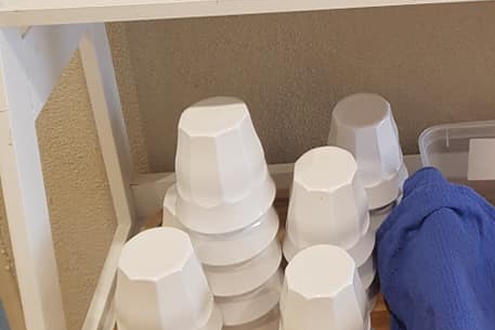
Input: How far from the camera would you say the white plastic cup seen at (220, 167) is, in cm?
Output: That's 95.1 cm.
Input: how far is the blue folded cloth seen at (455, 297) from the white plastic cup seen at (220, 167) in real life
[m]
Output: Roughly 0.181 m.
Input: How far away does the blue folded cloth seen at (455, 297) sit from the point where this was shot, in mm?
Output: That's 934 mm.
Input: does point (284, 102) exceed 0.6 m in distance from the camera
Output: yes
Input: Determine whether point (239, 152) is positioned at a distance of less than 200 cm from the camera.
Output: yes
